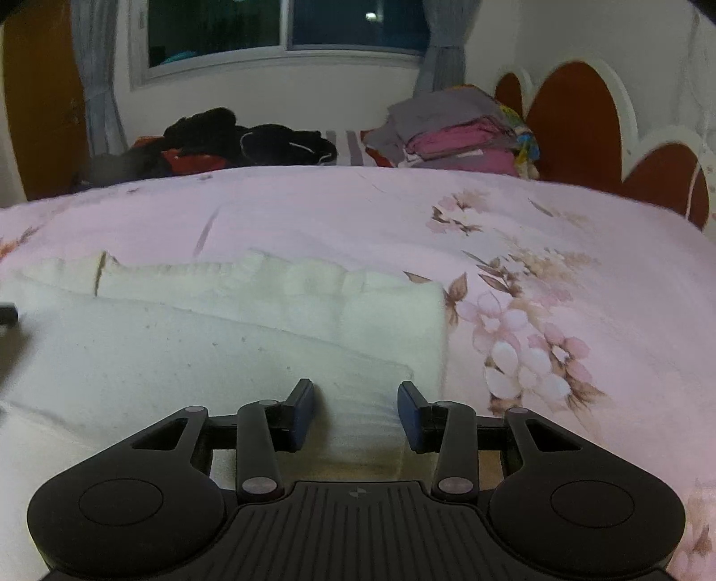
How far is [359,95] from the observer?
1.471 m

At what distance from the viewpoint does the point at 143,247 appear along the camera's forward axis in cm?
25.1

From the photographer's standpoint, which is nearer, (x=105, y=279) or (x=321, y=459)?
(x=321, y=459)

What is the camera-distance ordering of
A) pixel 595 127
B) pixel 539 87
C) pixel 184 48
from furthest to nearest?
pixel 184 48 > pixel 539 87 > pixel 595 127

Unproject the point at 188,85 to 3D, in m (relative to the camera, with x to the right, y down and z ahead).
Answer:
(-0.884, -1.183, 1.295)

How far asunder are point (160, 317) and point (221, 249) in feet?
0.288

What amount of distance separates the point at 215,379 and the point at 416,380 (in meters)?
0.105

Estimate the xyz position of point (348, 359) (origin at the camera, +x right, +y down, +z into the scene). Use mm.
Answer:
(-3, 26, 168)

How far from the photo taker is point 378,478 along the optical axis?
4.77 inches

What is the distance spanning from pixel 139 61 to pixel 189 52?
0.987 feet

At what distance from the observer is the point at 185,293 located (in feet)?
0.690

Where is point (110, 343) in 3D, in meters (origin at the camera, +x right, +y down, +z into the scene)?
(-0.156, 0.023, 0.169)

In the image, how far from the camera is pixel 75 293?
0.203 meters

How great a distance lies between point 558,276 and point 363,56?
1.682m

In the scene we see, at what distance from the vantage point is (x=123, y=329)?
17.8 centimetres

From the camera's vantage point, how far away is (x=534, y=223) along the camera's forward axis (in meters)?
0.316

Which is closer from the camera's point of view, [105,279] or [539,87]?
[105,279]

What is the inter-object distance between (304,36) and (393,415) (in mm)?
1847

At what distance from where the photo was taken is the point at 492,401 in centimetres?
17.0

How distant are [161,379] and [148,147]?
1332 mm

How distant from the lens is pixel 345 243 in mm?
264

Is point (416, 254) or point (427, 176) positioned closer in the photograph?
point (416, 254)

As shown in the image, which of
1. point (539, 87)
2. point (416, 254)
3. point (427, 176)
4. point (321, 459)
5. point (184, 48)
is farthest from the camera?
point (184, 48)
